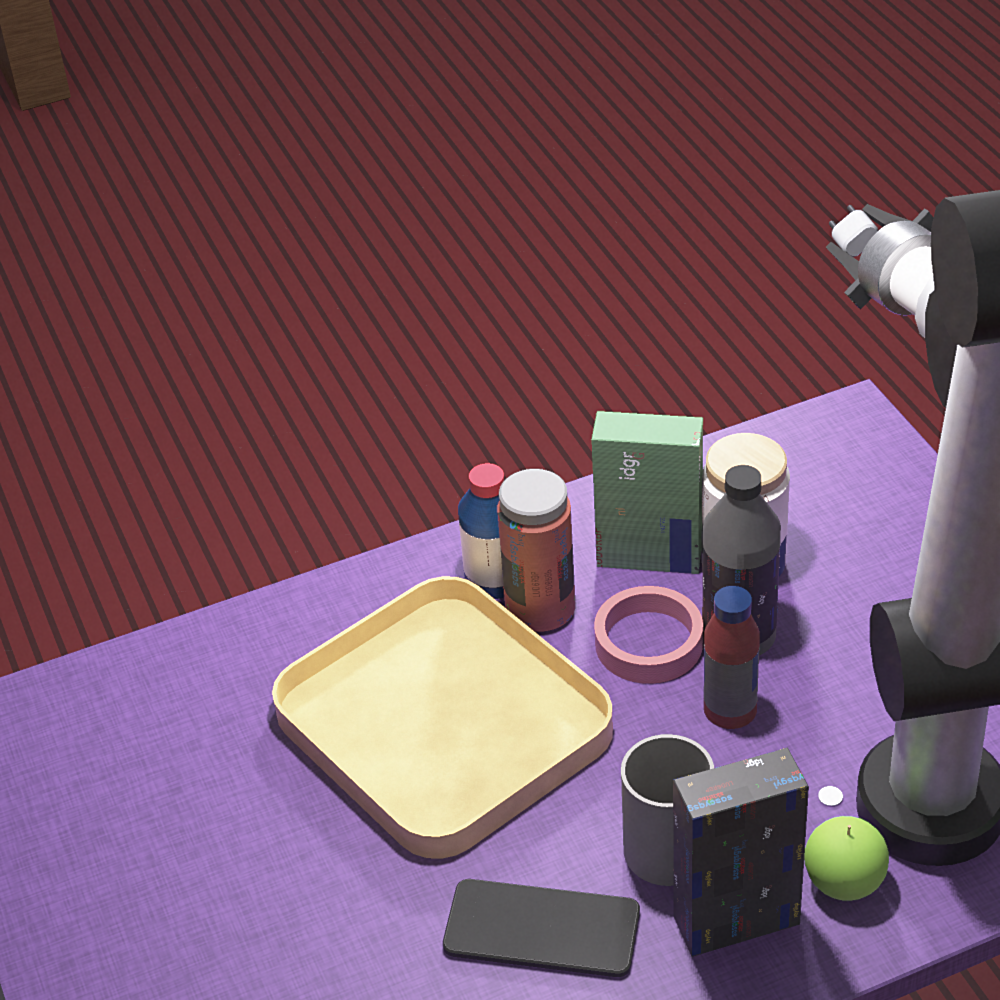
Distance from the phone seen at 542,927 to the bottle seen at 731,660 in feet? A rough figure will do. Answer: roughly 1 foot
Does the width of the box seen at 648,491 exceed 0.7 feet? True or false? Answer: false
